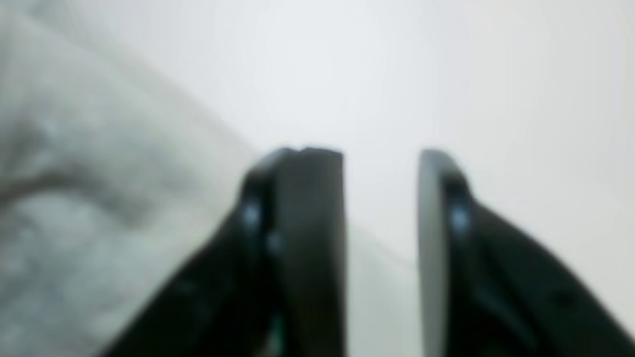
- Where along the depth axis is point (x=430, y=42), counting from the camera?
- 9.4 in
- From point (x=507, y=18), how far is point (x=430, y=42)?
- 1.2 in
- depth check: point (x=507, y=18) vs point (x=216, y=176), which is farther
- point (x=507, y=18)
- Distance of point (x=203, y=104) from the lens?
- 9.1 in
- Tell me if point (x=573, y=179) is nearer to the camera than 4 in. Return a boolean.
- false
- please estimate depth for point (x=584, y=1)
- 9.6 in
